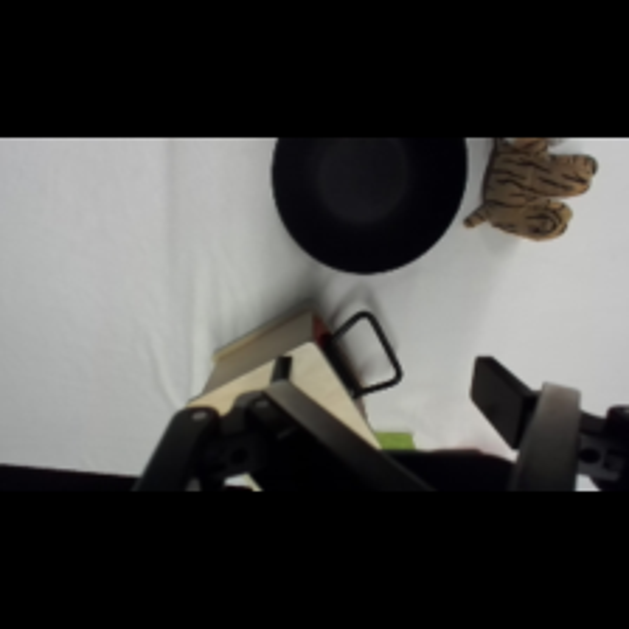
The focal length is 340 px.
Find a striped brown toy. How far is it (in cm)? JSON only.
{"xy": [526, 183], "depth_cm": 31.1}
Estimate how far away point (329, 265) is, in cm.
34.0
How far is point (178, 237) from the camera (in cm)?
38.7
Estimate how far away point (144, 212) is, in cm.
37.7
